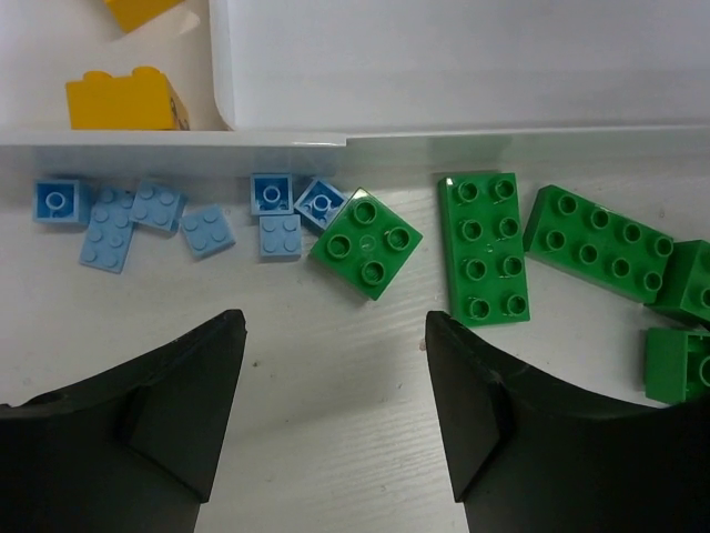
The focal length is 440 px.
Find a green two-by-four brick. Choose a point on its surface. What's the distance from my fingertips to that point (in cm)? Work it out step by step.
Where the fingertips would meet: pixel (340, 320), depth ~ 14.9 cm
Green two-by-four brick: pixel (482, 232), depth ~ 17.8 cm
Ahead = object depth - fingertip depth = 17.8 - 14.9 = 2.9 cm
Right of the fingertips ~ 5.7 cm
Down from the fingertips ~ -3.3 cm
Distance = sqrt(ahead**2 + right**2 + down**2) = sqrt(2.9**2 + 5.7**2 + (-3.3)**2) = 7.2 cm
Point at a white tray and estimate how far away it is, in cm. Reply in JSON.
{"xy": [356, 67], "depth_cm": 18.4}
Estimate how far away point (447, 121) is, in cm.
18.9
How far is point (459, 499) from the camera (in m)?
0.108
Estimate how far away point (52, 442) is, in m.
0.055
